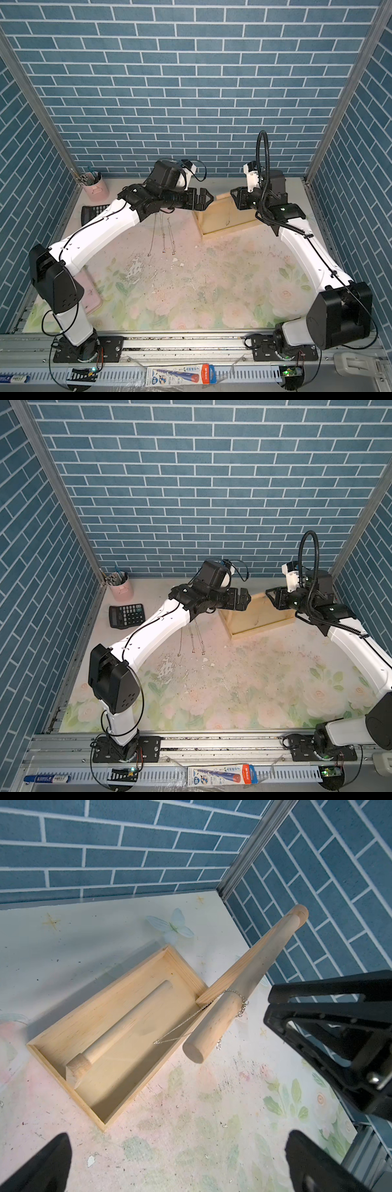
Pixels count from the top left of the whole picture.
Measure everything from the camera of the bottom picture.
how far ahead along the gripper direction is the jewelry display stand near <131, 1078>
21cm more.
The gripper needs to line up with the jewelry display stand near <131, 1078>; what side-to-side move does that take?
Best guess: 8cm left.
